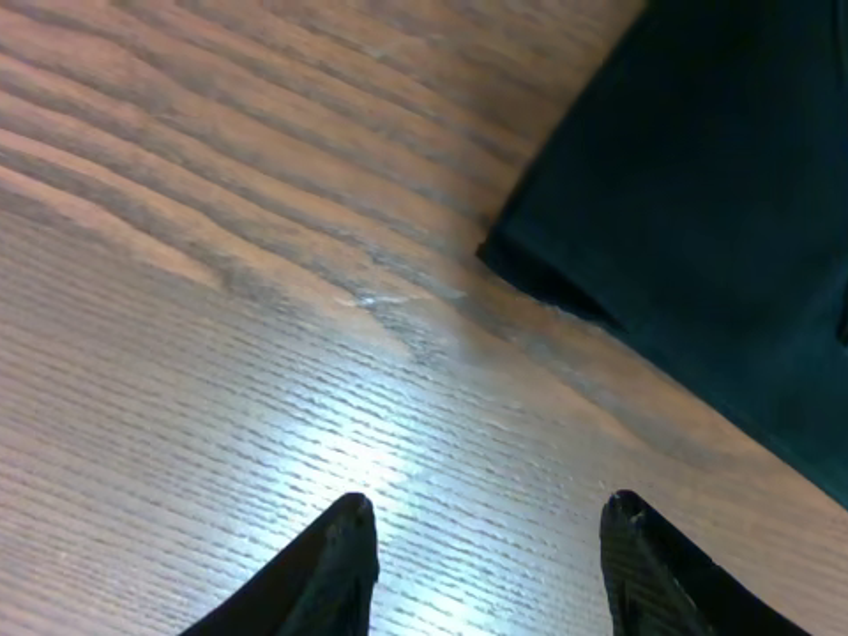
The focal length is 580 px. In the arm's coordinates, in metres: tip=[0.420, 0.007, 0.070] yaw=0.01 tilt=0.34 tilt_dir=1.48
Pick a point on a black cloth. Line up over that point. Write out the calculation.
Black cloth: pixel (794, 135)
Spot straight below the gripper: (478, 399)
Gap right in the picture ≈ 0.089 m
Gap up in the picture ≈ 0.079 m
Picture right, in the arm's axes = (cos(yaw), sin(yaw)) = (cos(0.01), sin(0.01)) = (1.000, 0.010)
Picture up, in the arm's axes = (-sin(yaw), cos(yaw)) = (-0.010, 1.000)
Move = gap right × picture right + gap up × picture up = 0.089 × (1.000, 0.010) + 0.079 × (-0.010, 1.000) = (0.088, 0.080) m
New position = tip + move = (0.420, 0.007) + (0.088, 0.080) = (0.508, 0.087) m
Length of the move = √(0.088² + 0.080²) = 0.119 m
Lined up before moving (within 0.02 m)? 0.119 ≥ 0.02, so no
